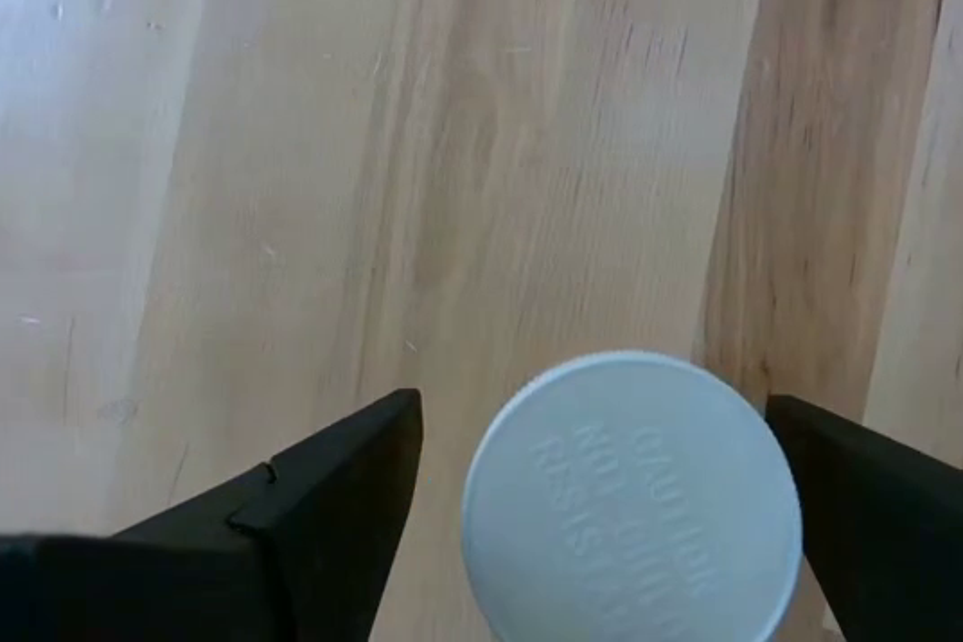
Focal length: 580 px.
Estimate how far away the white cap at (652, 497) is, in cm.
7.5
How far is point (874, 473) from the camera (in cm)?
7.7
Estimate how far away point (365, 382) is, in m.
0.142
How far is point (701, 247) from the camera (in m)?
0.142
